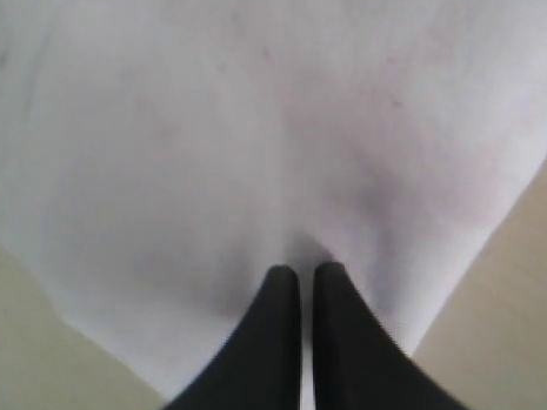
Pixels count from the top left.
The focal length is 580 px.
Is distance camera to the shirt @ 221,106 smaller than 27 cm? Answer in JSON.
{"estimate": true}
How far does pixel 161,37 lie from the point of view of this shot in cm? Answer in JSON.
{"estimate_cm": 15.2}
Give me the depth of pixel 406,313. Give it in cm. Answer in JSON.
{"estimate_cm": 14.0}
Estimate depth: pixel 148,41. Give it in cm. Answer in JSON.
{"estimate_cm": 15.4}
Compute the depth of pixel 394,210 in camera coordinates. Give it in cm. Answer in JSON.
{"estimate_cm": 13.3}
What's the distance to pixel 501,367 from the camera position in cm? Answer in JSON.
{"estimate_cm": 13.7}
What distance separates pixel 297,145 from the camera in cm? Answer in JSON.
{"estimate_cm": 14.0}
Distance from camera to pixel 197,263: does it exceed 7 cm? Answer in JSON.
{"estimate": true}
